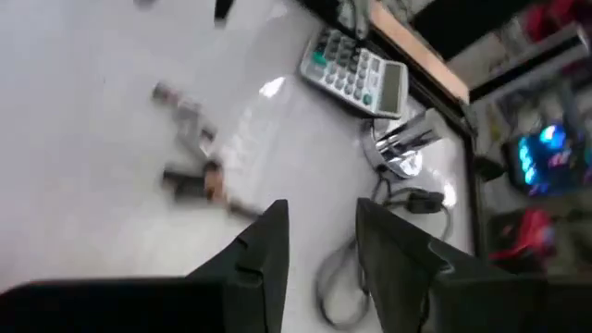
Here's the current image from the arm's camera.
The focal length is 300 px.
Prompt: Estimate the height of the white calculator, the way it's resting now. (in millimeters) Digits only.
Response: 43

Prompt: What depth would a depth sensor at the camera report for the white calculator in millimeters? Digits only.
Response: 397

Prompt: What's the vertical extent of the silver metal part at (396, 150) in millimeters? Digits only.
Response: 74

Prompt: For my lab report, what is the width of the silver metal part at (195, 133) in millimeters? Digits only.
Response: 43

